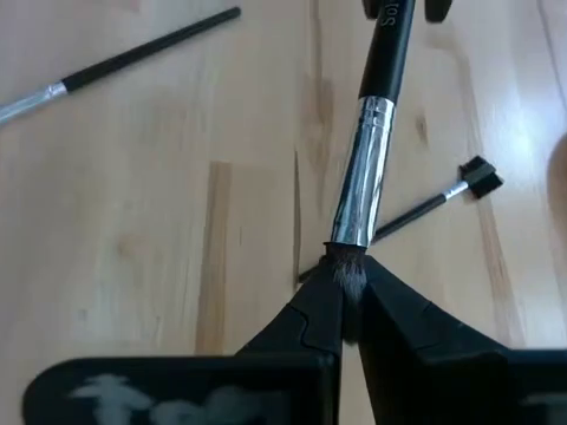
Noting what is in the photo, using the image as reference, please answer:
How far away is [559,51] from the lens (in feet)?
0.993

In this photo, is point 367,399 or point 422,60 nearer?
point 367,399

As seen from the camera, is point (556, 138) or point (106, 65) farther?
point (556, 138)

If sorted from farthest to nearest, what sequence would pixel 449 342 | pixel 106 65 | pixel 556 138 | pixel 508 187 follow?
1. pixel 556 138
2. pixel 508 187
3. pixel 106 65
4. pixel 449 342

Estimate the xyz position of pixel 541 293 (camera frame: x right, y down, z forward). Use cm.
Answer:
(16.1, 5.1, 22.6)

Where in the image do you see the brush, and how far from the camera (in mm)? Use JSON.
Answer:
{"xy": [363, 154], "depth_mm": 98}

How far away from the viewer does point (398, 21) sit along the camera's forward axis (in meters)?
0.117

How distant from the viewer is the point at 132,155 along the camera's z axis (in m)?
0.185

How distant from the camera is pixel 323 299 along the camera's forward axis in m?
0.076

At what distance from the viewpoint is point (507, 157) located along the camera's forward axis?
250 mm

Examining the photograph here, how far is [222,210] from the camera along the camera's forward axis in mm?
189

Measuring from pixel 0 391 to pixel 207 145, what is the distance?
128 millimetres

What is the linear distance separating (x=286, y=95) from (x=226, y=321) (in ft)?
0.412

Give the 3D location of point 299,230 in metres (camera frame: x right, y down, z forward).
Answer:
(0.009, 0.009, 0.196)

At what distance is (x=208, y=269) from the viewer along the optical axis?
0.180 meters

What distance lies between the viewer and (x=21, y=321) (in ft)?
0.525

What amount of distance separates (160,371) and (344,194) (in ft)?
0.230
